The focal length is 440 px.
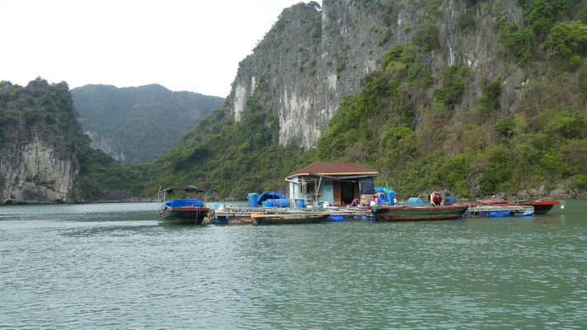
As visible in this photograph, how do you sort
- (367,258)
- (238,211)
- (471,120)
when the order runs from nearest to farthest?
(367,258), (238,211), (471,120)

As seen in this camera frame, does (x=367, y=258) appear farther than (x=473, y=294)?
Yes

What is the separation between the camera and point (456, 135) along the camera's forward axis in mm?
55375

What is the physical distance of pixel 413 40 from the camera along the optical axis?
70562 millimetres

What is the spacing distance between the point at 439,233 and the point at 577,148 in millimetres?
30524

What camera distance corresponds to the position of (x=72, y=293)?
1290 cm

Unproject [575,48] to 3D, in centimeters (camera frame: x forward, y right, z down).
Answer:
(5069, 3286, -1357)

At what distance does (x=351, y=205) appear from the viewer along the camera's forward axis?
125 ft

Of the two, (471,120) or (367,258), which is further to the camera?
(471,120)

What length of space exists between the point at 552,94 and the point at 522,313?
48.3 m

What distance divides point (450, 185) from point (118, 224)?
121 feet

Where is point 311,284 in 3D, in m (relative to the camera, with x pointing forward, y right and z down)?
(12.97, 0.53, 3.55)

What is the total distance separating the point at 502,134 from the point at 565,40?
12.8 meters

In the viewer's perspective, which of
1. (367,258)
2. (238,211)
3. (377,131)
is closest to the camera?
(367,258)

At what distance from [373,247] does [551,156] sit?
35537 millimetres

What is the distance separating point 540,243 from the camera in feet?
63.2

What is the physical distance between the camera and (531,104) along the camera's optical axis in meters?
50.3

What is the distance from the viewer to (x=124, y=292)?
42.1 ft

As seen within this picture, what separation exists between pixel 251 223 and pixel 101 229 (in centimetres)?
1162

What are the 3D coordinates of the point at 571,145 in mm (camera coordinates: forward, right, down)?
(45781, 29242, -2036)

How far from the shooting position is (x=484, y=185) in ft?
162

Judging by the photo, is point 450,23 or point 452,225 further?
point 450,23

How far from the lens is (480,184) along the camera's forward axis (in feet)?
164
